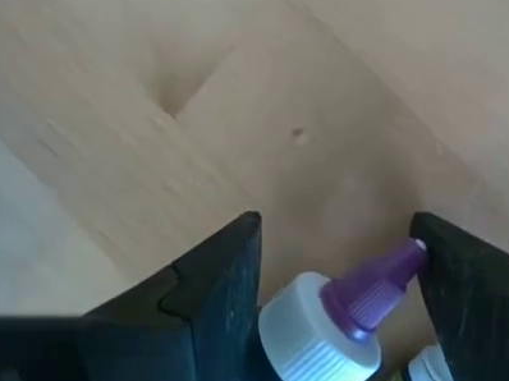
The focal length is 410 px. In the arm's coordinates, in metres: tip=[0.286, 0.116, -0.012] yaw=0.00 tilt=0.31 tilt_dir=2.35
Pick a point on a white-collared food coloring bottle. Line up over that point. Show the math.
White-collared food coloring bottle: at (335, 315)
Spot straight below the gripper: (341, 228)
Error right in the image ~ 0.003 m
Error up in the image ~ -0.008 m
Image right, in the arm's axes = (cos(yaw), sin(yaw)) = (cos(0.00), sin(0.00)) = (1.000, 0.000)
Image up, in the arm's axes = (-sin(yaw), cos(yaw)) = (0.000, 1.000)
Move = error right * image right + error up * image up = 0.003 * (1.000, 0.000) + (-0.008) * (0.000, 1.000) = (0.003, -0.008) m
Target = tip + move = (0.286, 0.116) + (0.003, -0.008) = (0.289, 0.108) m
Length of the move = sqrt(0.003**2 + (-0.008)**2) = 0.009 m
Lined up already (within 0.02 m)? 0.009 < 0.02, so yes
